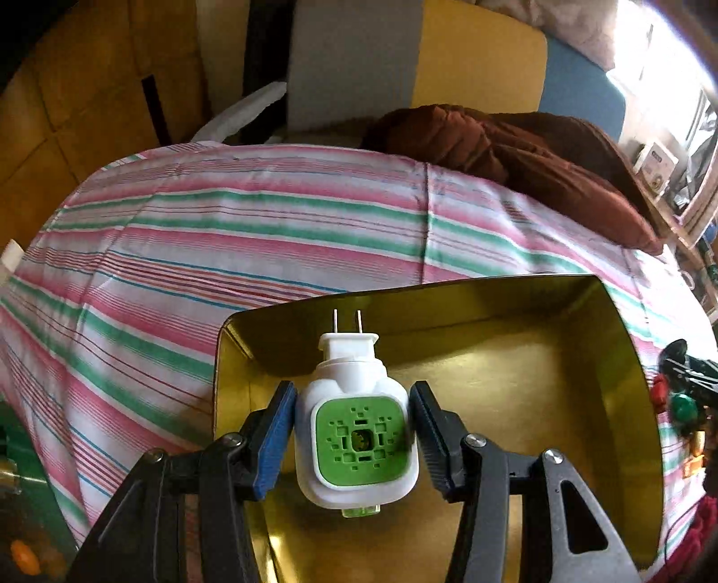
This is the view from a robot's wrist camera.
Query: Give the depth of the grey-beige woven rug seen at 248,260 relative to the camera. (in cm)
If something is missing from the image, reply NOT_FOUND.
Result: NOT_FOUND
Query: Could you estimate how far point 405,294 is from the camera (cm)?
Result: roughly 14.4cm
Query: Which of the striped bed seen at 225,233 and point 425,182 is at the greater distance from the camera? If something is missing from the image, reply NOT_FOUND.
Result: point 425,182
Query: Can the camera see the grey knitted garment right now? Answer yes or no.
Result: no
